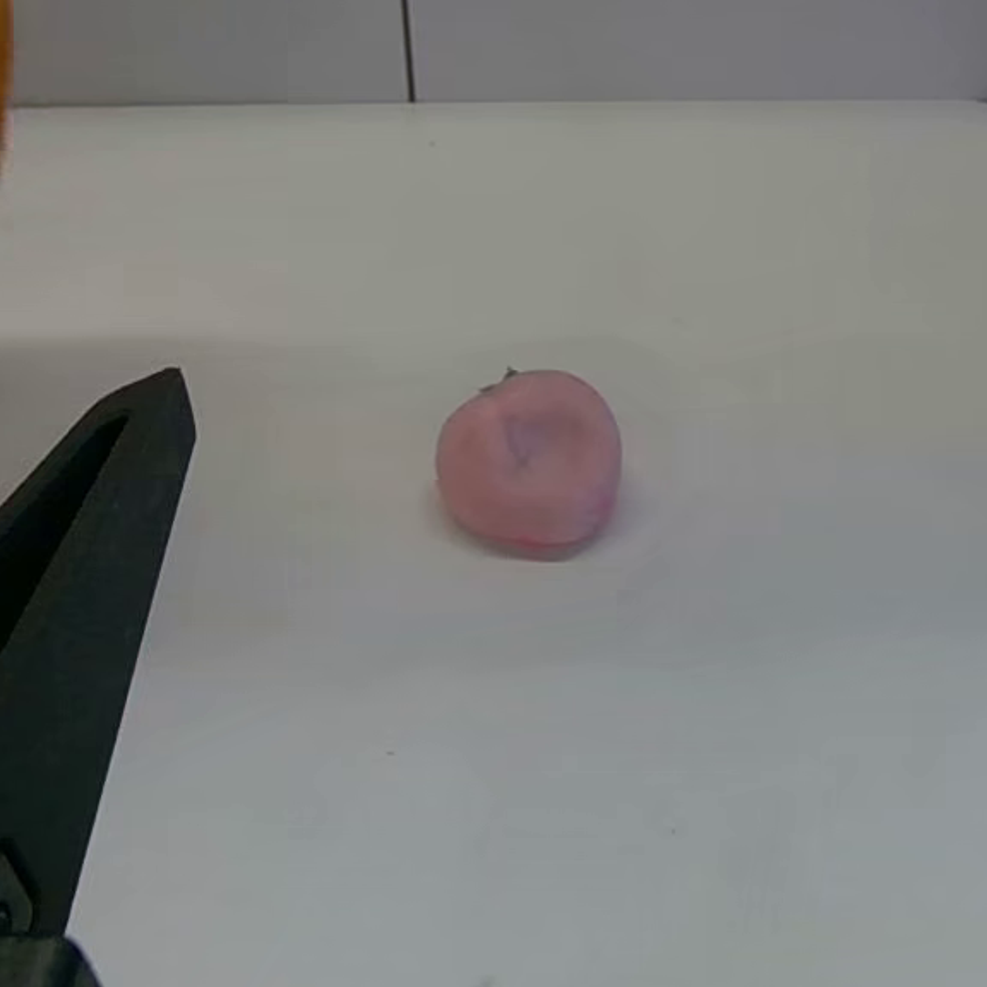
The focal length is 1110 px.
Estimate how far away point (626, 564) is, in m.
0.369
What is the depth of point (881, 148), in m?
0.627
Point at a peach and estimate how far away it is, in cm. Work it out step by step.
Position in the image: (526, 436)
Edges: (436, 463), (621, 463)
Size in pixels = 621 - 436 = 185 px
Real size ≈ 6.1 cm
Distance from the camera = focal length · real size / size in pixels = 1110 · 6.1 / 185 = 36.6 cm
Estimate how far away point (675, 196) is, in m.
0.587
